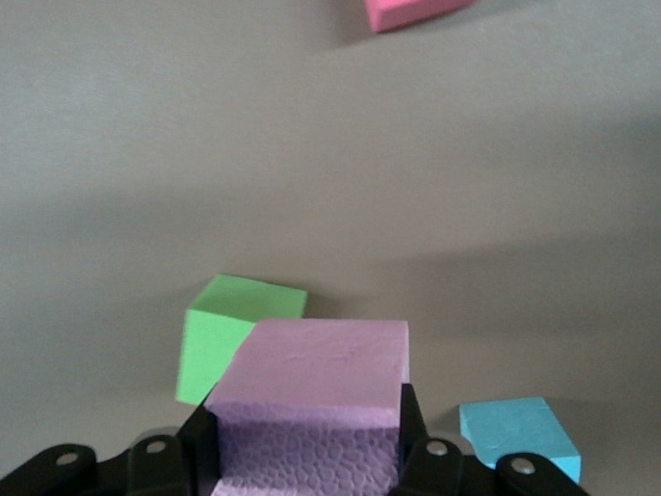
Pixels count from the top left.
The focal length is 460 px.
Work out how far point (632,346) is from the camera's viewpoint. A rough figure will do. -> Roughly 31cm from the viewpoint.
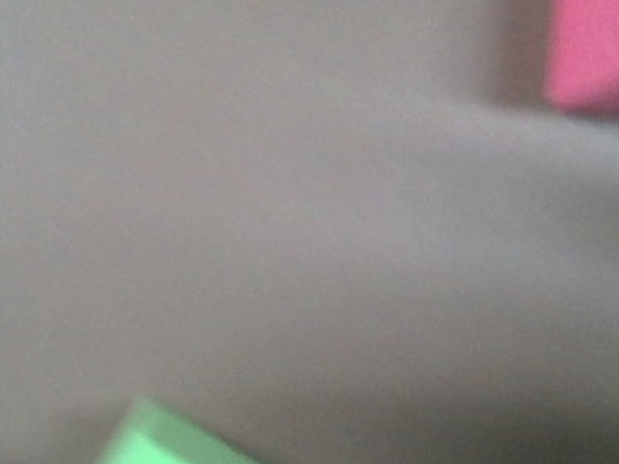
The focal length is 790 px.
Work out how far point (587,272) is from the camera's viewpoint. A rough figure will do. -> Roughly 30cm from the viewpoint.
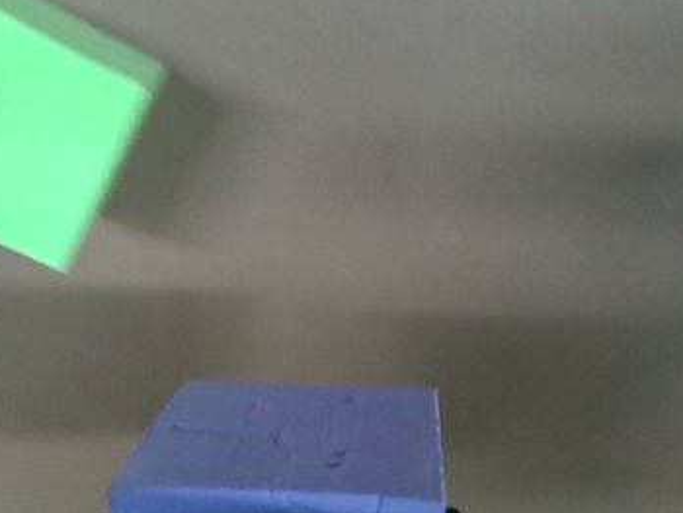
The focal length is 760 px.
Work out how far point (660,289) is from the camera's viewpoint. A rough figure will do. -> Roughly 32cm from the viewpoint.
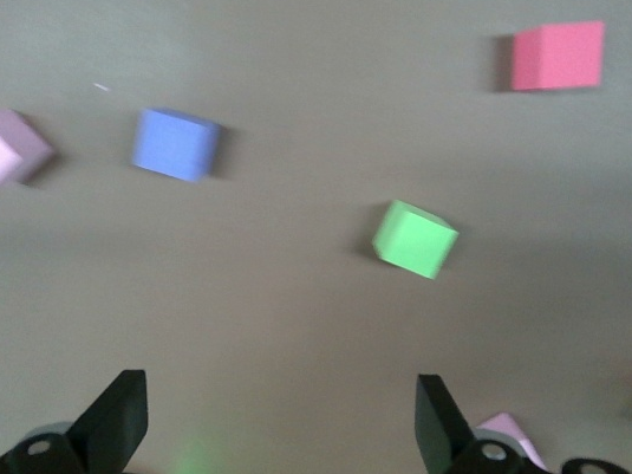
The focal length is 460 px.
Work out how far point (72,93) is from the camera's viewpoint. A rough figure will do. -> Roughly 50cm from the viewpoint.
